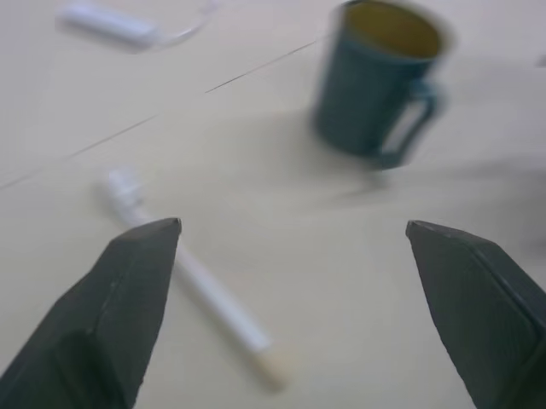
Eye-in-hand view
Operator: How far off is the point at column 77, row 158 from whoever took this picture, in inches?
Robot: I'd estimate 9.7in.
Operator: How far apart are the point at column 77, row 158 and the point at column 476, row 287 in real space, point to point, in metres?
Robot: It's about 0.262m.
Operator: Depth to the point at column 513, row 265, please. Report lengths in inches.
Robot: Approximately 2.6in.
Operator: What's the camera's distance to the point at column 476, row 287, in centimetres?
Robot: That's 6.9cm.
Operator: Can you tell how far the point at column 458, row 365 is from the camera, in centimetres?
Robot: The camera is 7.6cm from the point at column 458, row 365.
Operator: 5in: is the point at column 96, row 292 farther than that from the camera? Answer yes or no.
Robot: No.
